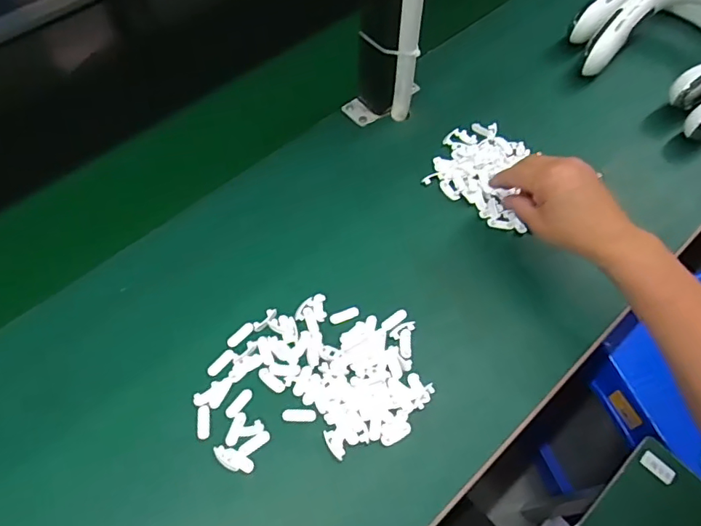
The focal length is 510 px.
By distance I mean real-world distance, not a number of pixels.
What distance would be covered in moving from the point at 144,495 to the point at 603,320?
1.422 ft

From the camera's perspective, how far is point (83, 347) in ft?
1.556

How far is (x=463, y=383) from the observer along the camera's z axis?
466 millimetres

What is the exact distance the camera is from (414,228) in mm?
547

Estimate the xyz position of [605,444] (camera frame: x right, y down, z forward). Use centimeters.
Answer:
(57.5, 41.1, 115.6)

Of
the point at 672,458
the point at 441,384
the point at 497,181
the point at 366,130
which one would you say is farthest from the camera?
the point at 672,458

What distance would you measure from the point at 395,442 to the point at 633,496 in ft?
1.460

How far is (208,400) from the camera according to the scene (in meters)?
0.450

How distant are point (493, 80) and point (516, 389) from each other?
40.6 cm

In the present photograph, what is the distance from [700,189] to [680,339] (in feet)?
0.844

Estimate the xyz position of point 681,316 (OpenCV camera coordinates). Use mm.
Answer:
(253, 41, 391)

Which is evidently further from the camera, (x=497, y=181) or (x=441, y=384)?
(x=497, y=181)

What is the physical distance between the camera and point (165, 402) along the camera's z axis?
1.478 feet

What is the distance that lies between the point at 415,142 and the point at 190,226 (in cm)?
27.7

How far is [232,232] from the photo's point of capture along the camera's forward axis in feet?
1.760

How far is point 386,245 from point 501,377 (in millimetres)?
172

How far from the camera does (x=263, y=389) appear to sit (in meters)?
0.458

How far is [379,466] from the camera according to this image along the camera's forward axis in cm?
42.7

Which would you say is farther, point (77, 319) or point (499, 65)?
point (499, 65)

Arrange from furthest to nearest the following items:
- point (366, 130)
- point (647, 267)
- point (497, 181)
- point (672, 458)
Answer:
1. point (672, 458)
2. point (366, 130)
3. point (497, 181)
4. point (647, 267)

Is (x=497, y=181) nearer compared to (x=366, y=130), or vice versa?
(x=497, y=181)

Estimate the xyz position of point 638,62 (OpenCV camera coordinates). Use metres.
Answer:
(0.367, -0.256, 0.653)

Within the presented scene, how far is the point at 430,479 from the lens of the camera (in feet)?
1.386
